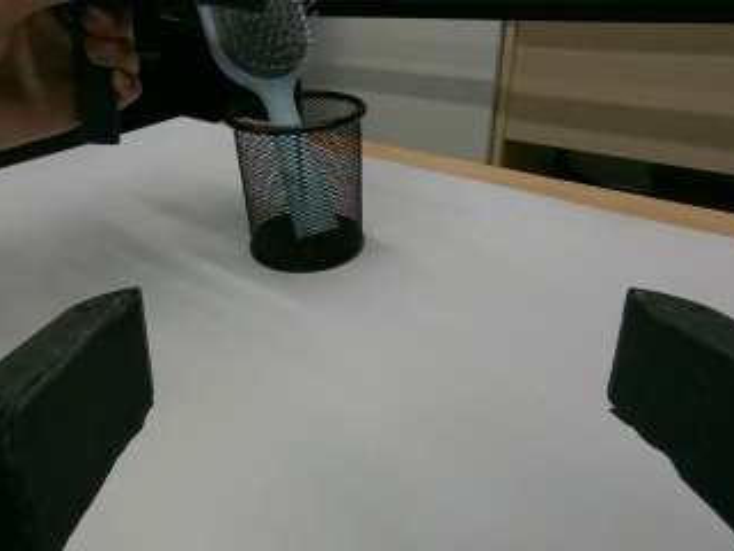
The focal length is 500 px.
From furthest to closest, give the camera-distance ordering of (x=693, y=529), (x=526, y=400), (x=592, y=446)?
(x=526, y=400) > (x=592, y=446) > (x=693, y=529)

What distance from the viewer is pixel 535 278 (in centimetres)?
32.1

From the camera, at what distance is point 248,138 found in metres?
0.288

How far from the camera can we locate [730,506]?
0.241 feet

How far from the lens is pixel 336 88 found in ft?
5.801

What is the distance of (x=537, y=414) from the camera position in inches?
8.92

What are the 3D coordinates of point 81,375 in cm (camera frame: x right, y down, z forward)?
(-4.1, 1.4, 6.9)

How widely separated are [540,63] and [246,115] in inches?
49.46

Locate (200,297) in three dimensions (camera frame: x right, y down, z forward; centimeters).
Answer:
(-10.5, 1.4, 30.9)

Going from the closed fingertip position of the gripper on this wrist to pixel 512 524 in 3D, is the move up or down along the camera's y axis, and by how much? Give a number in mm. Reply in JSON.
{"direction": "down", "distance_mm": 84}

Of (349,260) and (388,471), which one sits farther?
(349,260)

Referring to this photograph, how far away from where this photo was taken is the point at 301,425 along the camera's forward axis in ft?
0.726

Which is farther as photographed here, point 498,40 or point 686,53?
point 498,40

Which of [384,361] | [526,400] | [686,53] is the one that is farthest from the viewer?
[686,53]

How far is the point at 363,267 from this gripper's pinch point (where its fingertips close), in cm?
22.4

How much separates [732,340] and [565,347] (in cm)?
19.9

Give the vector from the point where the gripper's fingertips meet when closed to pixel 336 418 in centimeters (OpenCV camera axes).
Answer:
(-1.6, 5.8, 11.2)

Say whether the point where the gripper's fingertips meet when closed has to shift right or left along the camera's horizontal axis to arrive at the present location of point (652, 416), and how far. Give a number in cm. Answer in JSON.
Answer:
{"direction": "right", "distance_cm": 4.6}

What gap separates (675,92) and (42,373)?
1455mm

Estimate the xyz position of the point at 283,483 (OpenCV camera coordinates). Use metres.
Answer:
(-0.034, 0.083, 0.197)

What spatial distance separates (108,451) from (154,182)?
17.68 inches

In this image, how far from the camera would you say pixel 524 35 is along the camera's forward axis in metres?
1.349

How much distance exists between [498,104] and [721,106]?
525mm

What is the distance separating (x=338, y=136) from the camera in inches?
11.50

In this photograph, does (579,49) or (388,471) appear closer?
(388,471)

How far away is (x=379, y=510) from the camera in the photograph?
187 millimetres

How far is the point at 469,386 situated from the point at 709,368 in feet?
0.563
